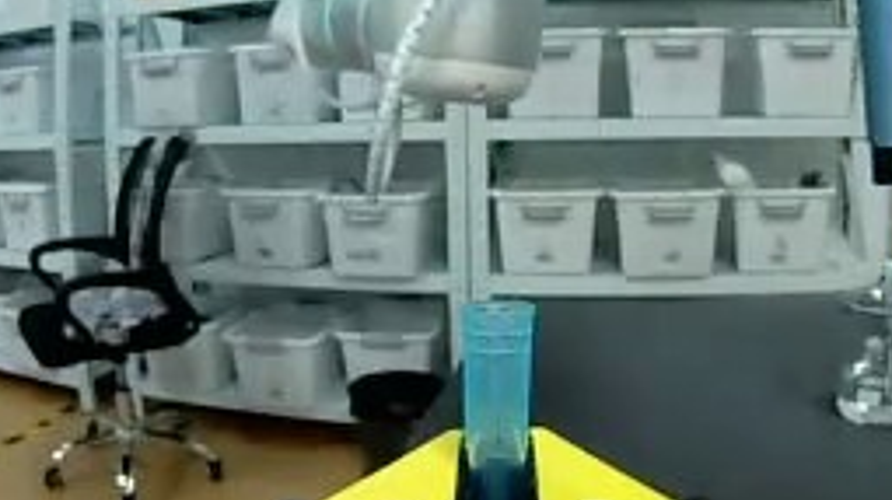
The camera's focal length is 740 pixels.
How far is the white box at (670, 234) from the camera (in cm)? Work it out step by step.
Physical size: about 24.8 cm
Edges: (620, 234), (715, 234)
Size in pixels = 715 - 620 = 95 px
Depth = focal length * physical size / size in pixels = 740 * 24.8 / 95 = 193.2 cm
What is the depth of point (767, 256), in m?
1.890
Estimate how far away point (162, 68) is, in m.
2.058
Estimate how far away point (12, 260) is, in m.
2.240
